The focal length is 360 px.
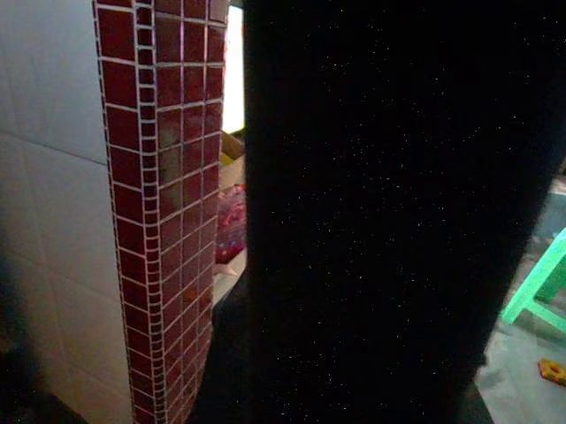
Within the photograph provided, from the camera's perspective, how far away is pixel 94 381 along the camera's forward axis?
674 mm

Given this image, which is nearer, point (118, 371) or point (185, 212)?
point (185, 212)

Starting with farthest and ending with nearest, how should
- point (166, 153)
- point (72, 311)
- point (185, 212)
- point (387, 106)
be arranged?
point (72, 311)
point (185, 212)
point (166, 153)
point (387, 106)

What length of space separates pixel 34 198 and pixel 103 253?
145mm

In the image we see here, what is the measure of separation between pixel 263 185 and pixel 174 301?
0.522 meters

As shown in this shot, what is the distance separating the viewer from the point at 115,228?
46.0cm

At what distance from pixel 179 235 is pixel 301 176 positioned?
0.470m

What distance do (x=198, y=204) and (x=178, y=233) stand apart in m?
0.054

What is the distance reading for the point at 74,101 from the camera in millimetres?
428

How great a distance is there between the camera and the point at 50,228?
0.548 meters

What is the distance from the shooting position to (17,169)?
1.748ft

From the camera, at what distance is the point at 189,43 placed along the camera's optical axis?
15.66 inches

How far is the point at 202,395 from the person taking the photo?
0.209 ft

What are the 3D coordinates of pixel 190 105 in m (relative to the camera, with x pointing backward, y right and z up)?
(-0.434, -0.111, 0.123)

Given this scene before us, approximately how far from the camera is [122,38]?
0.345 m

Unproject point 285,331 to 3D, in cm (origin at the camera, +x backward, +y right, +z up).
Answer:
(-5.6, 0.0, -1.9)

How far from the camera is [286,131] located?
50 millimetres

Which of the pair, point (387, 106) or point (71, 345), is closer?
point (387, 106)

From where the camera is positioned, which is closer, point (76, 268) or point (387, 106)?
point (387, 106)

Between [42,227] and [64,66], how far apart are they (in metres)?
0.269

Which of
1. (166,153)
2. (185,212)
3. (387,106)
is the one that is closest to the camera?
(387,106)

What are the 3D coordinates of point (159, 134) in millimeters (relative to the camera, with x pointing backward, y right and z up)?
(-397, -136, 80)

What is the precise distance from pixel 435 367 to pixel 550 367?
1.477 metres
